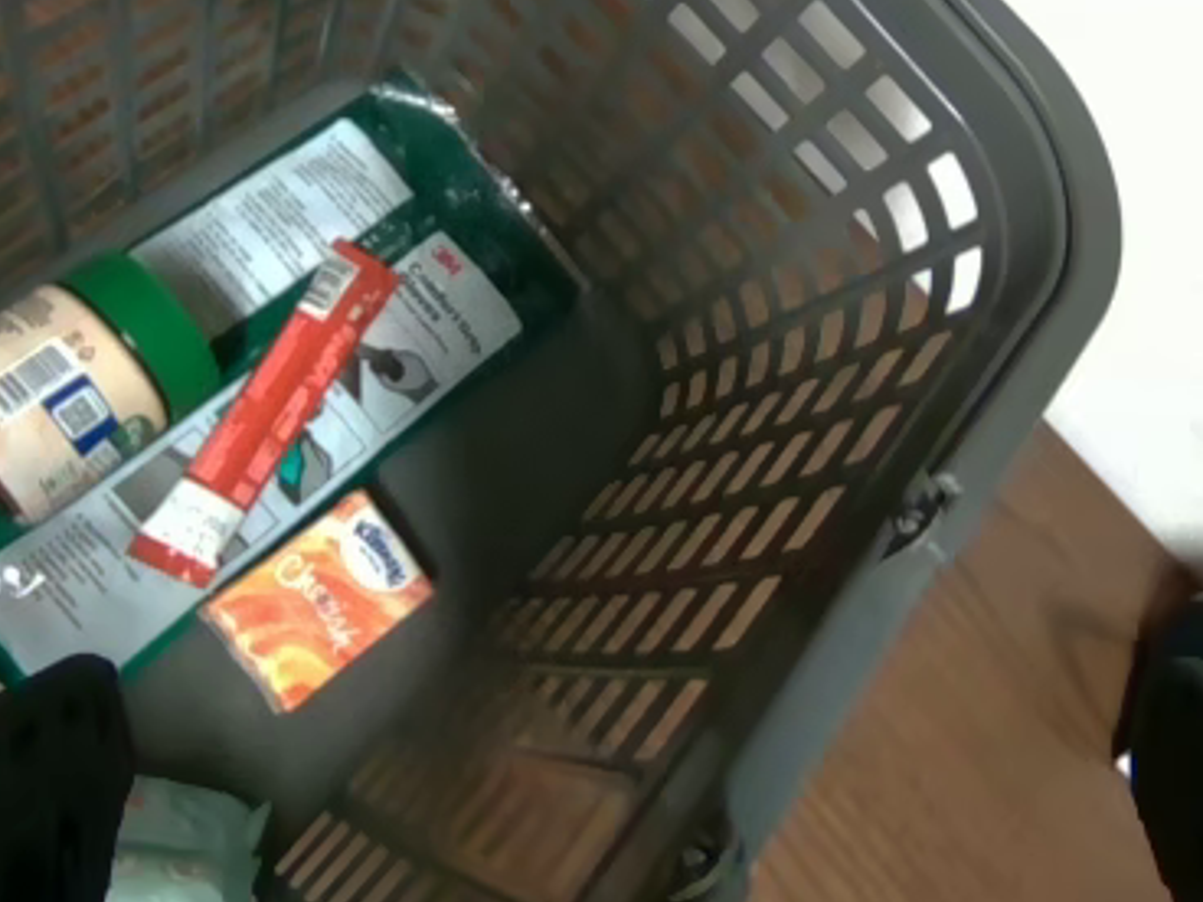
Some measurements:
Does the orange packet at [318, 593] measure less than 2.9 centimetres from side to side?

nope

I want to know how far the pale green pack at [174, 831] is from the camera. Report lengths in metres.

approximately 0.362 metres

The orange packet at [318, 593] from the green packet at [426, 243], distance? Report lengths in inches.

approximately 6.6 inches

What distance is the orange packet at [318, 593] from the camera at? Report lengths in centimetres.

approximately 41.1 centimetres

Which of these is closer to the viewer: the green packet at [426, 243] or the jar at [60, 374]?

the jar

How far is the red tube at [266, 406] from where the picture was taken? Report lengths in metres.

approximately 0.434 metres

